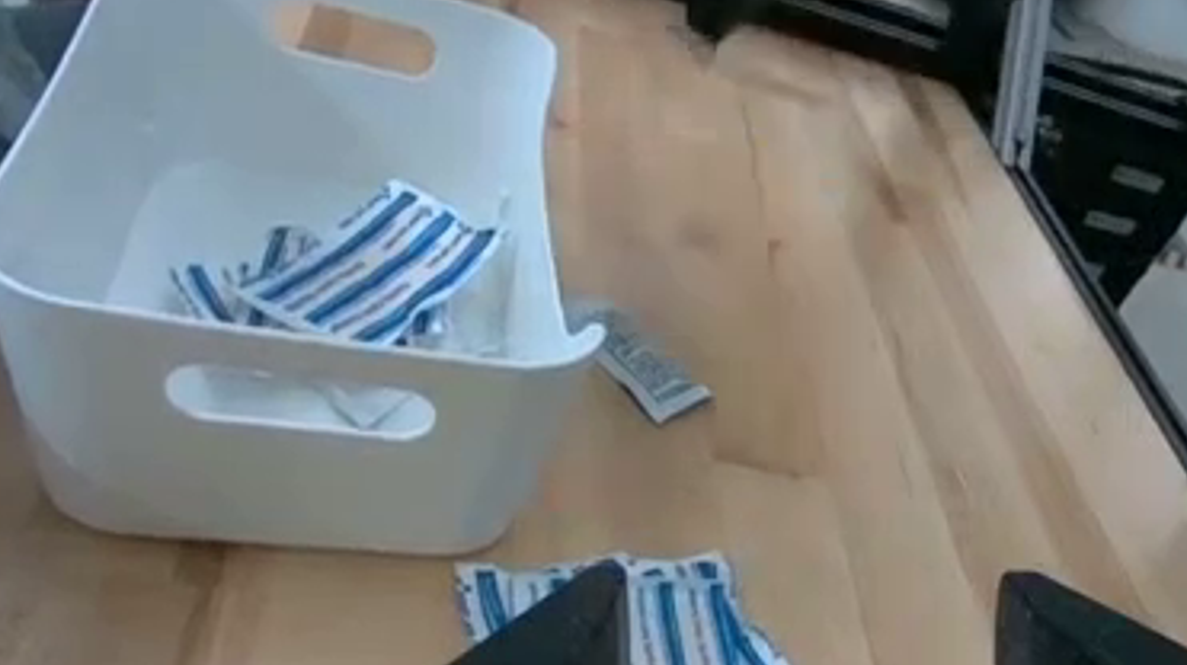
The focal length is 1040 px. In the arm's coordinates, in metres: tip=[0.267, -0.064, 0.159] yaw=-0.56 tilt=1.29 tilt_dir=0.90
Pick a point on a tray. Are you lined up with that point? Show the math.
Tray: pixel (103, 401)
Going straight down, the gripper lands: below the image
Error right in the image ~ -0.121 m
Error up in the image ~ 0.110 m
Image right, in the arm's axes = (cos(yaw), sin(yaw)) = (cos(-0.56), sin(-0.56)) = (0.847, -0.531)
Image up, in the arm's axes = (-sin(yaw), cos(yaw)) = (0.531, 0.847)
Move = error right * image right + error up * image up = -0.121 * (0.847, -0.531) + 0.110 * (0.531, 0.847) = (-0.044, 0.157) m
Target = tip + move = (0.267, -0.064) + (-0.044, 0.157) = (0.223, 0.093) m
Distance to move = sqrt((-0.044)**2 + 0.157**2) = 0.163 m
Lined up (within 0.02 m)? 0.163 >= 0.02, so no
